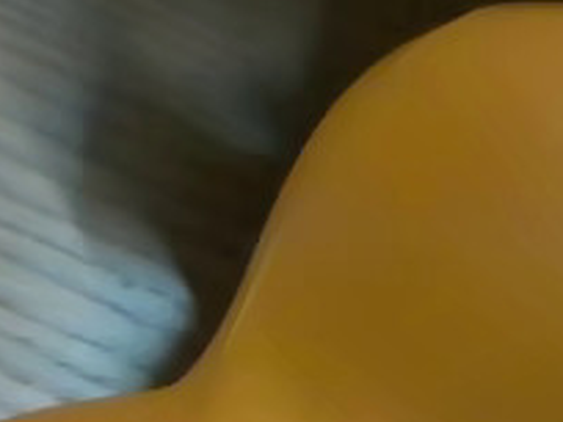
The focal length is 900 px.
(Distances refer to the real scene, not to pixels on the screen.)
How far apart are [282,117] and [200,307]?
0.034m

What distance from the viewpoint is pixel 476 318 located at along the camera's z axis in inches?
2.74

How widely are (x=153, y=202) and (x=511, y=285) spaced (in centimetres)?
7.9

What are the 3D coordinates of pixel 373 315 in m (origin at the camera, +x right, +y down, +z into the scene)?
(0.008, 0.009, 0.074)

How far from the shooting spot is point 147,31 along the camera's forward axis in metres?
0.130

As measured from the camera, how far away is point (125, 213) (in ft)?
0.456

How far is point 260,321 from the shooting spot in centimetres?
8.5

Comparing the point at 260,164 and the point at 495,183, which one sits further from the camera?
the point at 260,164

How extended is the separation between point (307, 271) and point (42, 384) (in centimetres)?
8.7

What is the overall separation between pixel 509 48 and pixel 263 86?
0.060 metres

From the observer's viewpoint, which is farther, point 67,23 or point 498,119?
point 67,23

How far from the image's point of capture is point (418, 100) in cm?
7.5

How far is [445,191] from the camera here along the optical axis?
0.071m

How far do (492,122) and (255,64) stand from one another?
6.3 centimetres

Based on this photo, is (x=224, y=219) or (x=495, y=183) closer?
(x=495, y=183)

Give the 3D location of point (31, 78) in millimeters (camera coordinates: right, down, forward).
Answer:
(-38, -20, 135)

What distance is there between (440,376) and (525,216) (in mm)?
15

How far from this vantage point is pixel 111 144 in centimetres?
13.6

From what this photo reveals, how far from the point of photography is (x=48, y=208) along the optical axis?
0.141 m

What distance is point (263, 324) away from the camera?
0.084m

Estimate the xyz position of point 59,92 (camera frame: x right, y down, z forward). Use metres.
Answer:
(-0.033, -0.018, 0.135)
